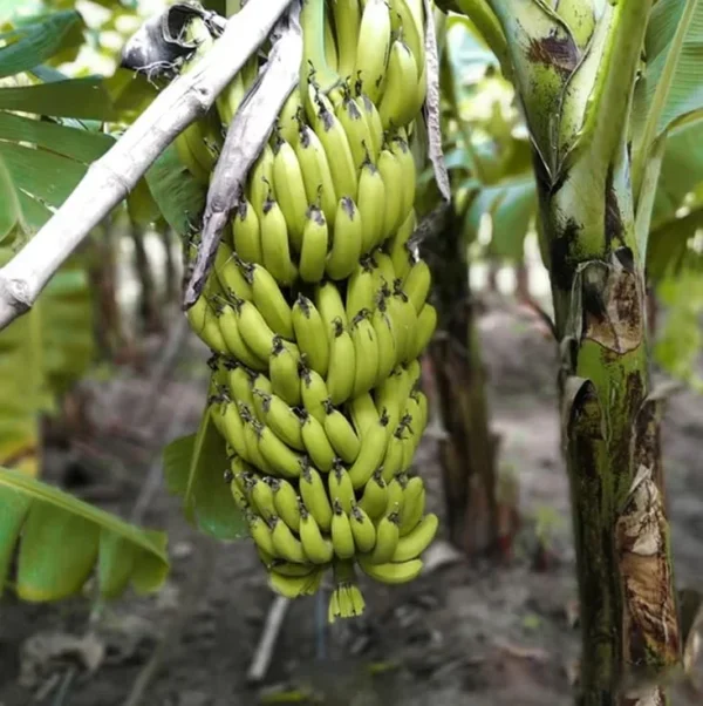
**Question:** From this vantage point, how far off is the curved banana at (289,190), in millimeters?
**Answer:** 1496 millimeters

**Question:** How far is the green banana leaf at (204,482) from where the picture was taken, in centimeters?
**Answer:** 198.9 centimeters

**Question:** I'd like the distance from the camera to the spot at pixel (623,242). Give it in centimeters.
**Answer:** 170.6 centimeters

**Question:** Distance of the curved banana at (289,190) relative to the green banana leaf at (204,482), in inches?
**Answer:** 26.5 inches

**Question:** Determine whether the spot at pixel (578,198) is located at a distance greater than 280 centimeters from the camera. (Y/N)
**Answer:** N

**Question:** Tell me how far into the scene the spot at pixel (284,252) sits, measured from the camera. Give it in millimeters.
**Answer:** 1502 millimeters

